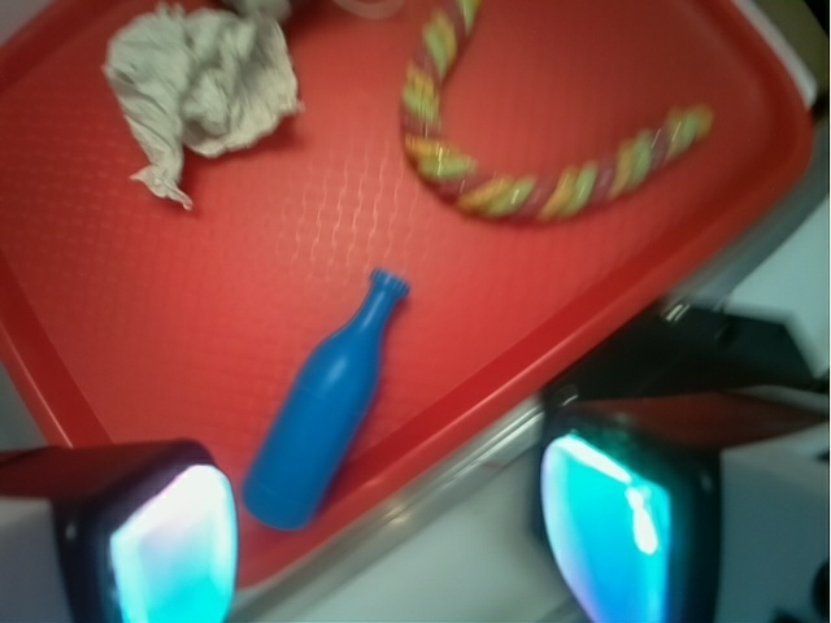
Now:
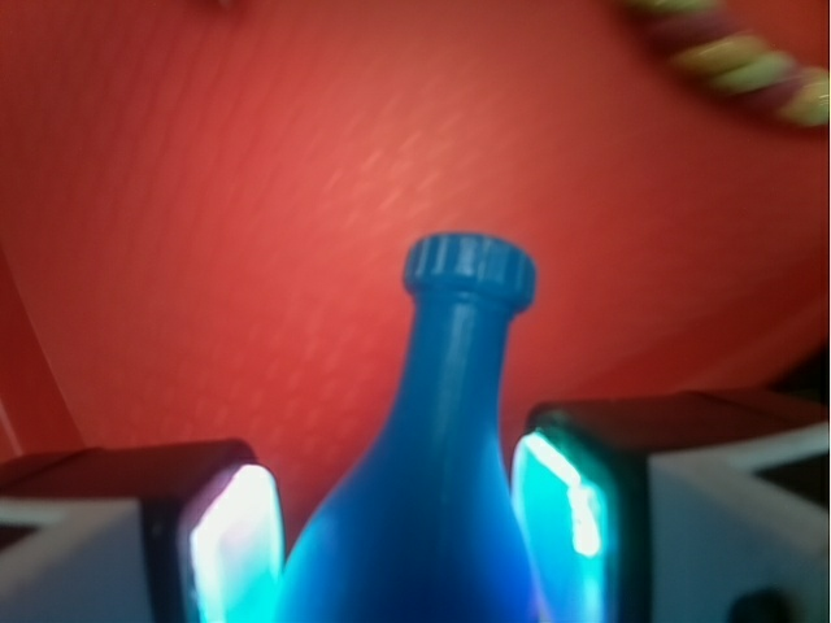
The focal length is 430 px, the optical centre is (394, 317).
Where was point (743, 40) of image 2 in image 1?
[500, 183]
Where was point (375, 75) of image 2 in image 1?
[277, 241]
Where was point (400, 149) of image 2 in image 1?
[300, 286]
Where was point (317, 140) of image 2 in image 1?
[248, 288]
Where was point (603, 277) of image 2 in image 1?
[439, 344]
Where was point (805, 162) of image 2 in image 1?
[567, 243]
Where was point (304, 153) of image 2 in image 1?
[241, 297]
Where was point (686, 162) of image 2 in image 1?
[481, 262]
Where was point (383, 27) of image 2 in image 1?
[277, 209]
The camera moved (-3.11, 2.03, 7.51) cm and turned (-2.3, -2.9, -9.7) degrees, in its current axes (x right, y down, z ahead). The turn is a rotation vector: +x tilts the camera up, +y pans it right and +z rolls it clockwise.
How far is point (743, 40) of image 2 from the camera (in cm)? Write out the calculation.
Same point in image 1: (500, 183)
Lens distortion: too large to triangulate
Estimated depth ≈ 10.3 cm
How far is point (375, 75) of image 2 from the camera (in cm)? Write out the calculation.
Same point in image 1: (277, 241)
Lens distortion: small
With the camera's turn undone = (277, 241) rotated by (2.3, 2.9, 9.7) degrees = (315, 207)
Disparity in y = 207 − 75 = 132 px
Pixels from centre = 207 − 317 = -110 px
Depth = (focal length × move down − pixels from centre × move ahead) ÷ disparity = (430 × 2.03 − (-110) × 7.51) ÷ 132 = (872.9 − (-826.1)) ÷ 132 = 1699 ÷ 132 = 12.9 cm
